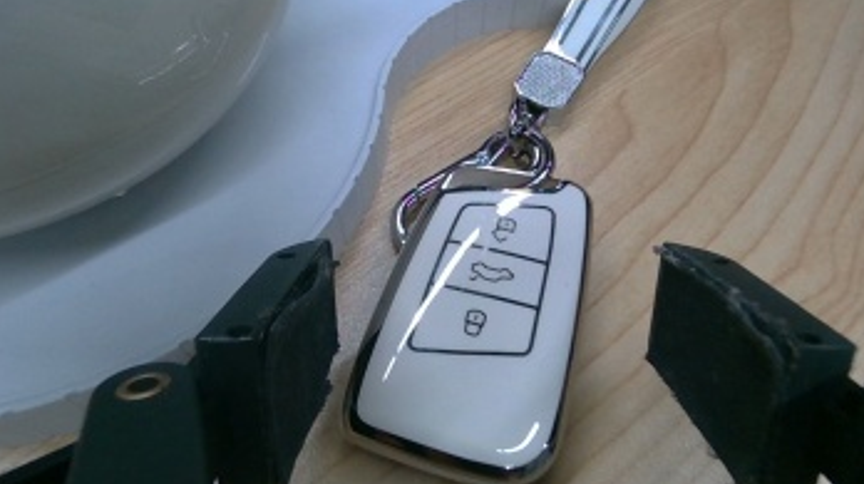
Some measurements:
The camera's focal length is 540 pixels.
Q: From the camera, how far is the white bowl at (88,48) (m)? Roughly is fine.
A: ~0.07 meters
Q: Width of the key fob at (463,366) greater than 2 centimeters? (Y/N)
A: Y
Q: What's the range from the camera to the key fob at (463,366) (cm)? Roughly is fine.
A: ~10 centimeters
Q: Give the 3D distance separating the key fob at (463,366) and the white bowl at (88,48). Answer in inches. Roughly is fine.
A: ~3 inches
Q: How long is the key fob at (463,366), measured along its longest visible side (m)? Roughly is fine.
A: ~0.06 meters
